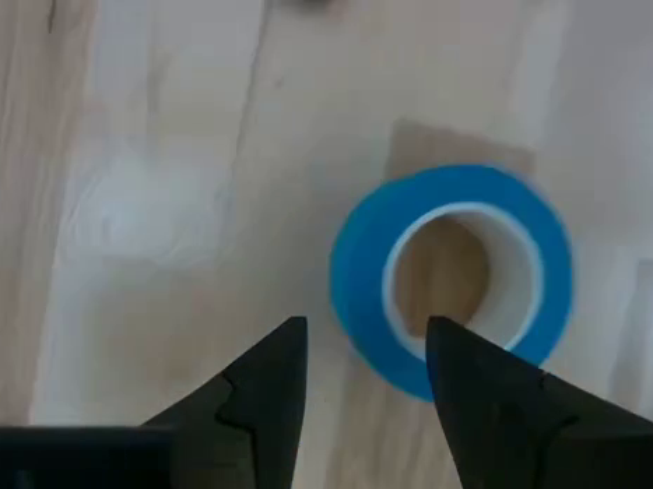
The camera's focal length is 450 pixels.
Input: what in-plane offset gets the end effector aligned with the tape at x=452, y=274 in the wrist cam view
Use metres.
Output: right: 0.028, then up: 0.002
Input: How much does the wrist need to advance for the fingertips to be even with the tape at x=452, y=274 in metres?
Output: 0.033
